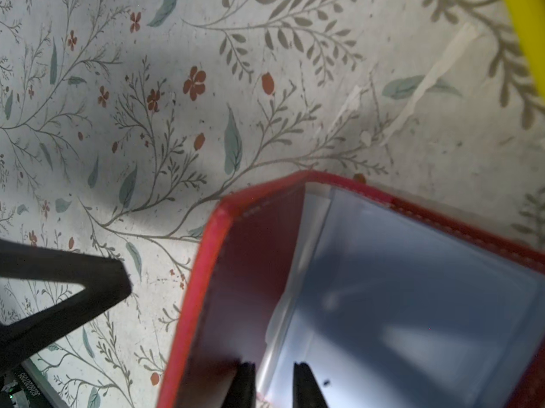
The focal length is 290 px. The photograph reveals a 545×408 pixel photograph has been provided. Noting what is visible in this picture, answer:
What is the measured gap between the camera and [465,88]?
0.09 m

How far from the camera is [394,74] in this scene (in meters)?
0.10

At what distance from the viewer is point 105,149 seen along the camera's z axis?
20.9 centimetres

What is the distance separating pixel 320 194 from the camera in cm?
11.4

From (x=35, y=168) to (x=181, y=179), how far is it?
8.10 inches

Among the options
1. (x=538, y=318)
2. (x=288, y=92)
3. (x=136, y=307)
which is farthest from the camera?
(x=136, y=307)

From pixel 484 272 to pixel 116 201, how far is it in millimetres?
210

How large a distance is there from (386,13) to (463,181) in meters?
0.06

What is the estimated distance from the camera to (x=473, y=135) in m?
0.09

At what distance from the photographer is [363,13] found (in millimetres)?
108

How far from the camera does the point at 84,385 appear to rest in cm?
24.2

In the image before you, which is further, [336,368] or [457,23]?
[336,368]

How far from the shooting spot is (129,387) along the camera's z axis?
20.5 centimetres

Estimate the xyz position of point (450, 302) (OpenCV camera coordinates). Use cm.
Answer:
(5.6, 2.9, 9.0)

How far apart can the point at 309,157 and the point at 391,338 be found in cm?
7.1

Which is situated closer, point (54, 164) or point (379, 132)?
point (379, 132)

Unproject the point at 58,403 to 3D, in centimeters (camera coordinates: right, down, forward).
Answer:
(-20.5, 17.8, 27.5)

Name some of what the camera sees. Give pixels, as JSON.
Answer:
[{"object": "bluish clear sleeves", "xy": [413, 319]}]
